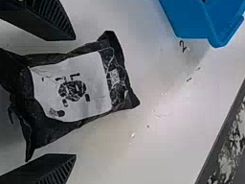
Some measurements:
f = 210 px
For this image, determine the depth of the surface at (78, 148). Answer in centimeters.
22 cm
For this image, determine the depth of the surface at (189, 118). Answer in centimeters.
34 cm
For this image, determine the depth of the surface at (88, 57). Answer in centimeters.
19 cm
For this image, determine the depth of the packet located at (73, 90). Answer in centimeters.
18 cm
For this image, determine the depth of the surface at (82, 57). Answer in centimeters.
19 cm
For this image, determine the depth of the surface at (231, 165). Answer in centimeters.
195 cm
